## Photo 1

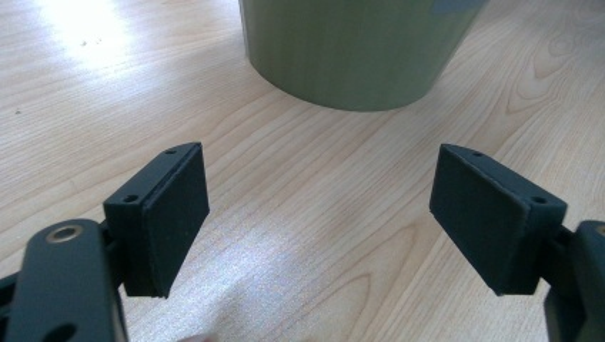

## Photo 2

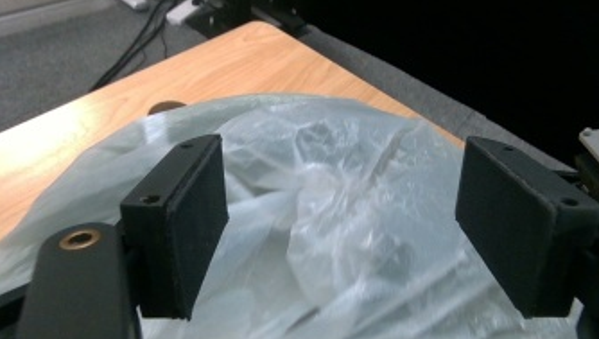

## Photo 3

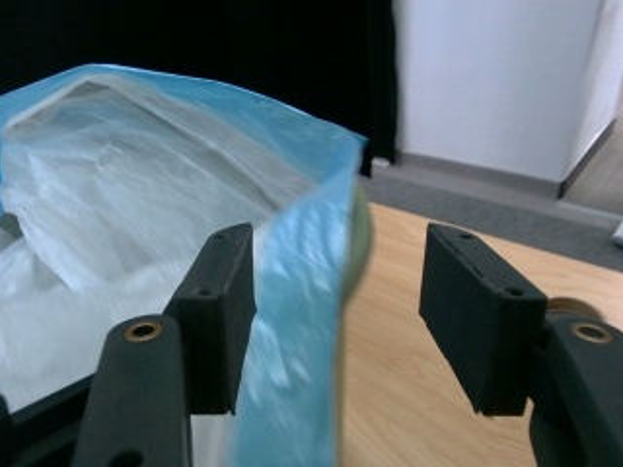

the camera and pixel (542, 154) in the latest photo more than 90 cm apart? Yes.
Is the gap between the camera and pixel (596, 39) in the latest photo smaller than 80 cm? No.
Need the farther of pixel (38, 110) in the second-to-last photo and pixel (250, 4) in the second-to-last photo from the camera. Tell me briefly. The more distant is pixel (250, 4) in the second-to-last photo.
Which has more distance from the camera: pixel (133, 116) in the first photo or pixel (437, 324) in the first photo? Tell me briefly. I think pixel (133, 116) in the first photo.
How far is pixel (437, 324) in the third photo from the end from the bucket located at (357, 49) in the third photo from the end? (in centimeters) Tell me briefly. About 14.7 cm.
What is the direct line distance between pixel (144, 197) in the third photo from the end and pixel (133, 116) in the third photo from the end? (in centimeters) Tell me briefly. approx 14.5 cm
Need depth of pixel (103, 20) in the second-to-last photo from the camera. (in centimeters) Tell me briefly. Estimated at 160.7 cm.
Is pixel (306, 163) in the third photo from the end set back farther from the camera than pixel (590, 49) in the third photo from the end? No.
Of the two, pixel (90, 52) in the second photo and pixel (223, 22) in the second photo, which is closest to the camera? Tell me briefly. Pixel (90, 52) in the second photo is nearer the lens.
